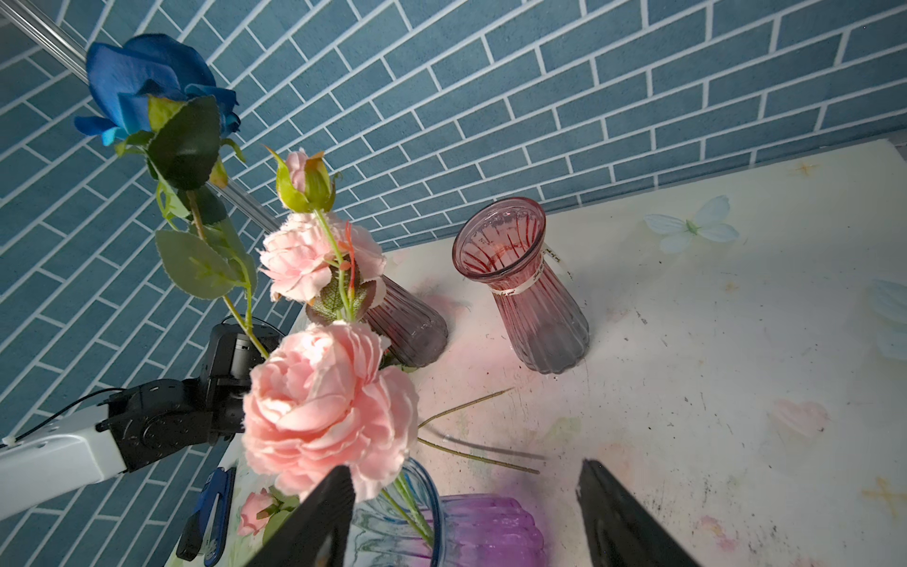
gripper tip distance to the reddish vase at (530, 303): 26.7 centimetres
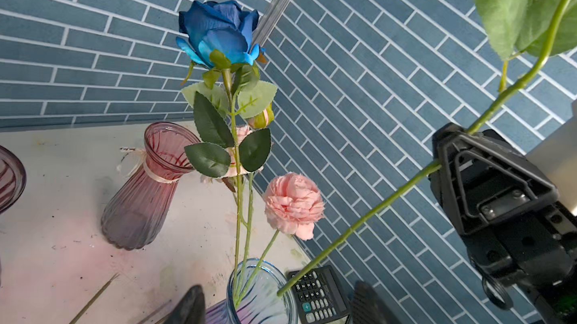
gripper tip distance to the pink bloom at (292, 204): 21.1 centimetres
